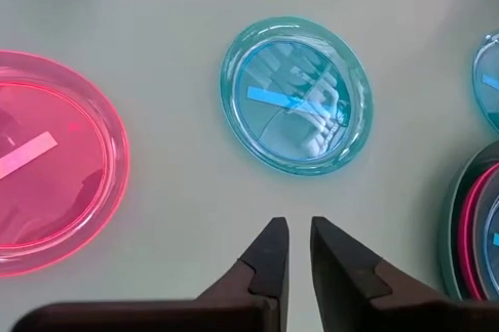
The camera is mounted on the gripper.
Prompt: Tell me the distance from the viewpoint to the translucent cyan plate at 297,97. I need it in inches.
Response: 13 in.

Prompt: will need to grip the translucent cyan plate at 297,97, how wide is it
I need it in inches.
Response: 7 in.

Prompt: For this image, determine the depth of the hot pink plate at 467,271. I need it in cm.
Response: 33 cm.

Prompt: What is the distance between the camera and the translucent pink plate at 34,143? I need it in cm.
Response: 26 cm.

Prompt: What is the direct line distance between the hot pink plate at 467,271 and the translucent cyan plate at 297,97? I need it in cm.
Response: 24 cm.

